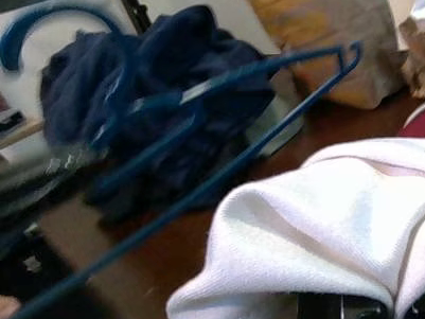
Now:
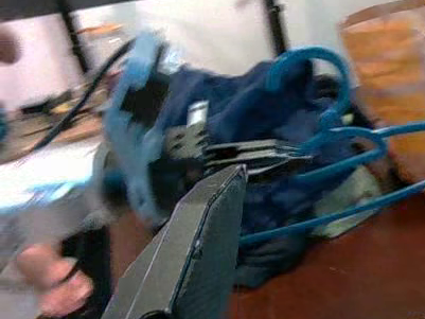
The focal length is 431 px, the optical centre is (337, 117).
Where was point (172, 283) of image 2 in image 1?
on the gripper
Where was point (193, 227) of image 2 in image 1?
on the gripper
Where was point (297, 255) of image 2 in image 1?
[241, 171]
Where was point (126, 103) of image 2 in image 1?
moved
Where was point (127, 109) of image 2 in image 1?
moved
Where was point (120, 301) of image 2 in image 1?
on the gripper
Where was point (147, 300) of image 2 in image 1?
on the gripper
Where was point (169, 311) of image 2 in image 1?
on the gripper
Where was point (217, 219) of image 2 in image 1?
on the gripper
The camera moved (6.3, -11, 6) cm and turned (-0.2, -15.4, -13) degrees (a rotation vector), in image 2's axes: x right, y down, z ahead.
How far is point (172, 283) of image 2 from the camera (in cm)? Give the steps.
In image 1: it moves with the camera, so can't triangulate
Depth ≈ 6.8 cm
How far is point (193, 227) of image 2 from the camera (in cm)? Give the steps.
In image 1: it moves with the camera, so can't triangulate
Depth ≈ 8.0 cm
